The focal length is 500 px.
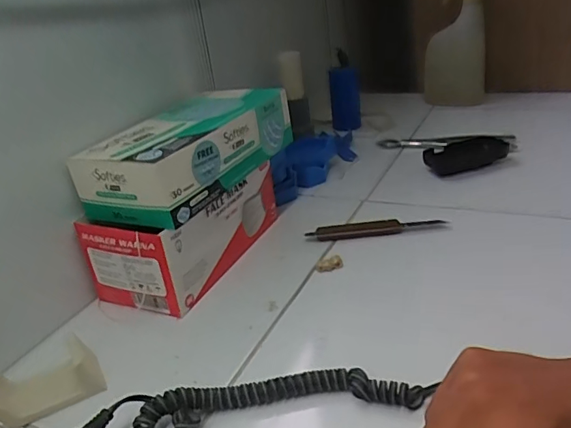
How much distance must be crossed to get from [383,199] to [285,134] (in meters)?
0.15

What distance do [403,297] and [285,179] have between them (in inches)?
7.90

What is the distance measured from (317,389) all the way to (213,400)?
0.07 meters

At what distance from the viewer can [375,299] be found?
591 millimetres

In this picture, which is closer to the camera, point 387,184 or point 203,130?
point 203,130

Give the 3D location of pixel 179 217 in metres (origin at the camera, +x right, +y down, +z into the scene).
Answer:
(-0.089, 0.003, 0.423)

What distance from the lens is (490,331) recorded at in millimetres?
617

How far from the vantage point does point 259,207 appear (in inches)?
22.03

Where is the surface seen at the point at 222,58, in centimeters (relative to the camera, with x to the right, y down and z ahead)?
(-13.4, -33.2, 107.7)

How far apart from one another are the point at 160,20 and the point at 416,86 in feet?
2.76

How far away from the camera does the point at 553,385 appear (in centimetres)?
24.9

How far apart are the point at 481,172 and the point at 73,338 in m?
0.51

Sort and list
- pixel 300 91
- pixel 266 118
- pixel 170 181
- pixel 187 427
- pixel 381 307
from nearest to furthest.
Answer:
pixel 187 427 → pixel 170 181 → pixel 266 118 → pixel 381 307 → pixel 300 91

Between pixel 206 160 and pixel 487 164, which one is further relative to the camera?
pixel 487 164

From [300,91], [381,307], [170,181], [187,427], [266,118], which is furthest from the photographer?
[300,91]

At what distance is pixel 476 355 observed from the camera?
0.28m

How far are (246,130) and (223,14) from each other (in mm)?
563

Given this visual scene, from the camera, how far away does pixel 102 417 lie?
0.32 m

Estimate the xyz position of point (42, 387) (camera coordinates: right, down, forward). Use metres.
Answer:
(-0.183, 0.130, 0.378)

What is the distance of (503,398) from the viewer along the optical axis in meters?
0.24

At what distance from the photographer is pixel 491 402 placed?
0.24 metres

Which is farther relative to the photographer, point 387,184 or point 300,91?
point 300,91

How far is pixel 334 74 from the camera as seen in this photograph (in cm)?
85.0
